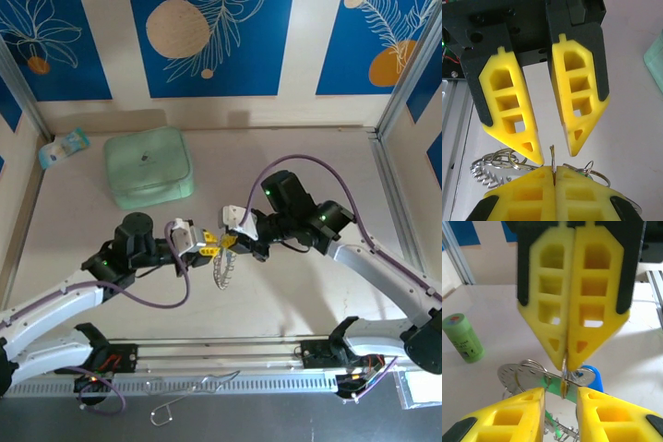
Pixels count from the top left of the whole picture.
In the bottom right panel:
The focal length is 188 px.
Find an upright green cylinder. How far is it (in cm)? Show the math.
Location: (463, 337)
Opposite edges: (449, 315), (478, 360)
Span in the image = √((478 − 449)² + (360 − 315)²) = 54 px
Real span ≈ 11.5 cm
Distance from the camera = focal length × real span ÷ span in the image = 188 × 11.5 ÷ 54 = 40.0 cm
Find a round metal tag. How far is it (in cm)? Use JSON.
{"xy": [512, 376], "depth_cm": 11.2}
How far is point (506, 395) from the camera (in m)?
0.350
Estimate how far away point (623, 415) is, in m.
0.069
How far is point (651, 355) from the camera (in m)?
0.375
